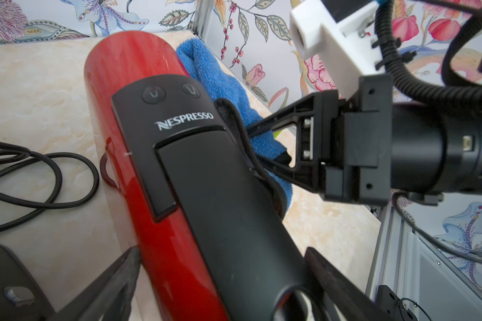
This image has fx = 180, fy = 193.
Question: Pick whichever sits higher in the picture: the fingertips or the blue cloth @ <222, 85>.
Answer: the blue cloth @ <222, 85>

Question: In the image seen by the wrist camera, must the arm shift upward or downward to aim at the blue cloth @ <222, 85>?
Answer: up

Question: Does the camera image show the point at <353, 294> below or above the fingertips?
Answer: below

